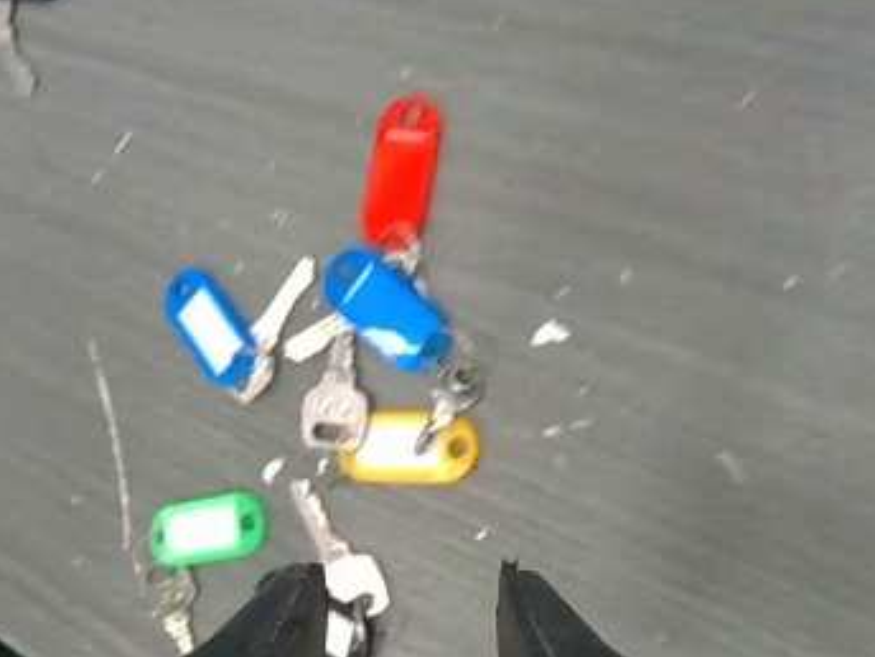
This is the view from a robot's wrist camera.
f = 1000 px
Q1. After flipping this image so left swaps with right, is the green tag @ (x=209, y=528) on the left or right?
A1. Right.

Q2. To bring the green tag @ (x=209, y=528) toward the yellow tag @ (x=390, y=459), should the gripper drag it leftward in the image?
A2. No.

